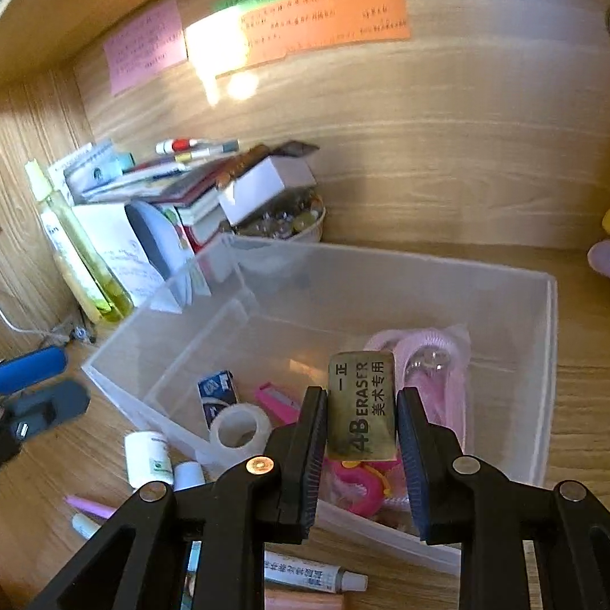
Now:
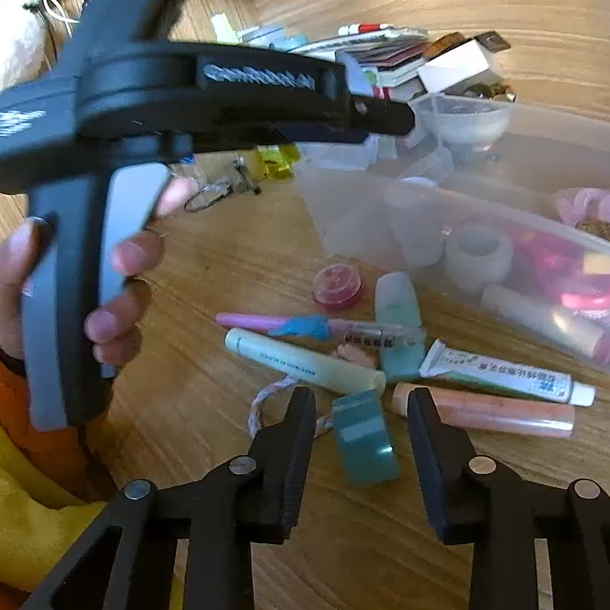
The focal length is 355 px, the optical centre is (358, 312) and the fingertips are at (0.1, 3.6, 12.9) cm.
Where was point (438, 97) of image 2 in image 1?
[230, 238]
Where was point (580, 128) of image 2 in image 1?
[380, 260]
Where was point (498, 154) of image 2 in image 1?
[307, 278]
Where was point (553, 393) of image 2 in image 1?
[320, 586]
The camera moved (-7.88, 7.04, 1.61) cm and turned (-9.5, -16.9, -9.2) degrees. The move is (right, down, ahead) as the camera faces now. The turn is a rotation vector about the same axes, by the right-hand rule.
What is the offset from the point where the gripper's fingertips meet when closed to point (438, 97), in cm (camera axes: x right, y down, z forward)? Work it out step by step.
In image 1: (230, 238)
Lens distortion: too large to triangulate
Depth ≈ 26.0 cm
Right of the camera ≈ 6.9 cm
Down from the camera ≈ -18.6 cm
From the fingertips = (right, down, depth) − fingertips = (6.9, -18.6, 26.0) − (0.1, 3.6, 12.9) = (6.8, -22.2, 13.1) cm
Between the fingers? no
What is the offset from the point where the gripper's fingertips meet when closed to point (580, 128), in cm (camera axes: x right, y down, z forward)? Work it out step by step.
In image 1: (380, 260)
Lens distortion: too large to triangulate
Depth ≈ 19.2 cm
Right of the camera ≈ 15.9 cm
Down from the camera ≈ -13.2 cm
From the fingertips = (right, down, depth) − fingertips = (15.9, -13.2, 19.2) − (0.1, 3.6, 12.9) = (15.8, -16.8, 6.3) cm
Between the fingers? no
